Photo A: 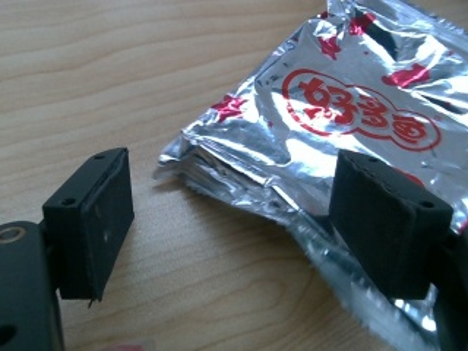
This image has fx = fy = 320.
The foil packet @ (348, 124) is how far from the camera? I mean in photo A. 13.6 cm
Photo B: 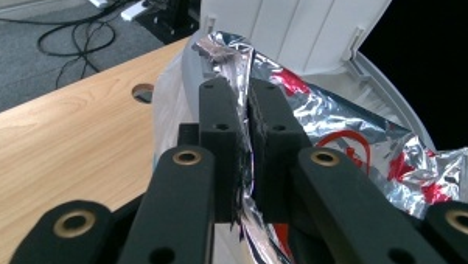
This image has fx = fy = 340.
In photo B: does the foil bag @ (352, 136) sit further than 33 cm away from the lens No
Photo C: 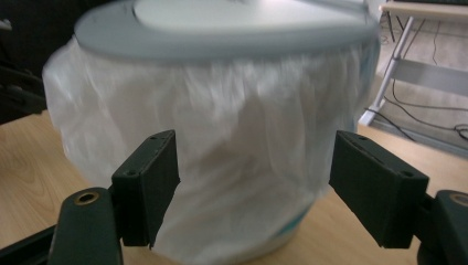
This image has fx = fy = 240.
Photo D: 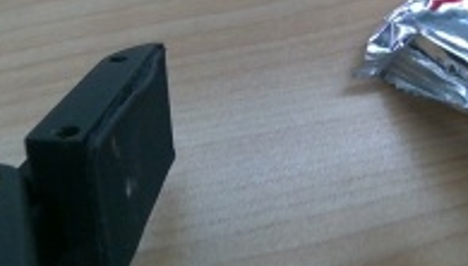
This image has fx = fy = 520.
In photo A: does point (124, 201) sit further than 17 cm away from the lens No
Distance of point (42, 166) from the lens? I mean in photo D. 7.4 cm
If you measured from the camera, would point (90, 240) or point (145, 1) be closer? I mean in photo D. Point (90, 240)
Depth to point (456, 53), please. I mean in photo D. 12.3 cm
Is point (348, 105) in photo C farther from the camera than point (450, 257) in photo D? Yes
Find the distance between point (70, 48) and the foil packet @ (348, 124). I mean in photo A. 12.4 cm
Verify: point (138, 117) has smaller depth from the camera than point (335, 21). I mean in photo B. No
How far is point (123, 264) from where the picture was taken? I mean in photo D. 8.5 cm
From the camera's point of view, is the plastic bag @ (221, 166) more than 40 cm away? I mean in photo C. No
